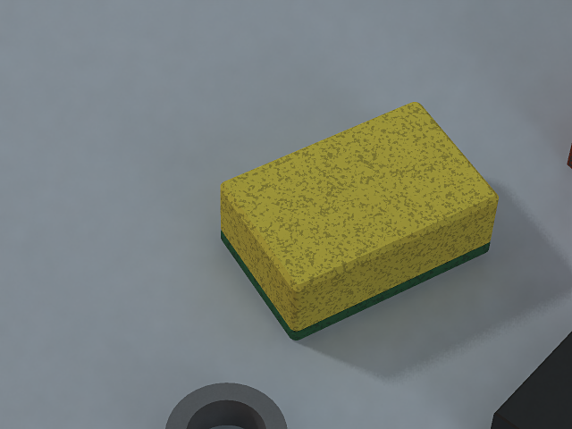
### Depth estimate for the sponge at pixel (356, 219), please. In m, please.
0.694 m.

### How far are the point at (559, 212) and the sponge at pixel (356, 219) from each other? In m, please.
The distance is about 0.109 m.

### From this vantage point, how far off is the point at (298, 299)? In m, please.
0.677 m, roughly.

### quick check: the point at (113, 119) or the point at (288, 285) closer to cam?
I'd say the point at (288, 285).

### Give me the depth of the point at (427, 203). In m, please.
Its depth is about 0.701 m.

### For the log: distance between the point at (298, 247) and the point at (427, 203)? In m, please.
Close to 0.060 m.

